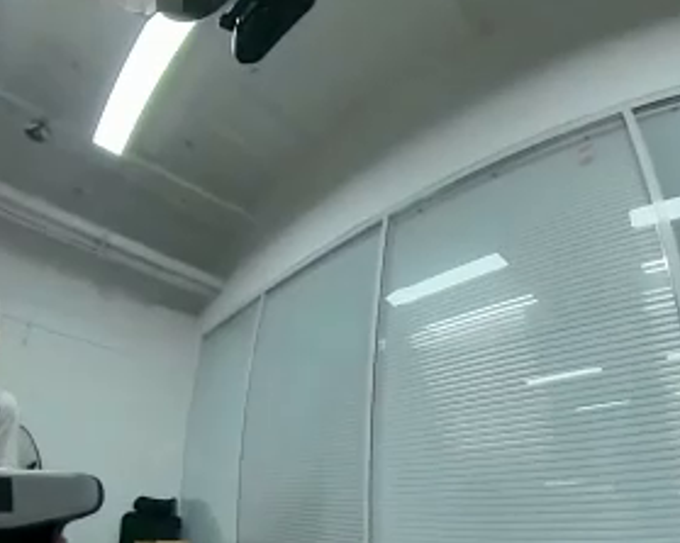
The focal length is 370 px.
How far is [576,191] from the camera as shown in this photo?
103.0cm

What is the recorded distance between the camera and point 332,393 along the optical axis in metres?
1.532

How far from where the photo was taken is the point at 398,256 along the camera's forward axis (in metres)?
1.575

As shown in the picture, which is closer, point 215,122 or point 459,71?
point 459,71

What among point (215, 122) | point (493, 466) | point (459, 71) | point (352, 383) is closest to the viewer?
point (493, 466)

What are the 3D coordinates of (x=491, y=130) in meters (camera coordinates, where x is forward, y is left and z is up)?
(1.504, -0.572, 0.618)

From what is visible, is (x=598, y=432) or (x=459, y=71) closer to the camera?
(x=598, y=432)

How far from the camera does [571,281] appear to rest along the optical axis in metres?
0.896

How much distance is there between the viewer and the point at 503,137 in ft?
4.661

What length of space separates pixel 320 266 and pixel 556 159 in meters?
1.278

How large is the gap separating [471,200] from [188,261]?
3.120m

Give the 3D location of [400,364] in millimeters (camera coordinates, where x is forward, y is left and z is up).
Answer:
(1281, -199, -316)

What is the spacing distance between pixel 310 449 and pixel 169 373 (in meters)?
2.057

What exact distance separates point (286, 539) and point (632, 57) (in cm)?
242.9

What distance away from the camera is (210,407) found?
2.602 meters

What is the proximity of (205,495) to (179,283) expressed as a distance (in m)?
1.647

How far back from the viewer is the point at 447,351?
3.727 ft

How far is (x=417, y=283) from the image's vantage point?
140.1 centimetres

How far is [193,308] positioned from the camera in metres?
3.537

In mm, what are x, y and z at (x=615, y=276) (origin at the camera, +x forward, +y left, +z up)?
(795, -689, 30)

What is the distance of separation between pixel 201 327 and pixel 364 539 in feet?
8.753

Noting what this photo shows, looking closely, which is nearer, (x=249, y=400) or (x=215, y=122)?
(x=249, y=400)

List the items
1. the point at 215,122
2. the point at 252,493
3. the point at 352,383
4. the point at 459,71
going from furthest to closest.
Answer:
the point at 215,122, the point at 459,71, the point at 252,493, the point at 352,383
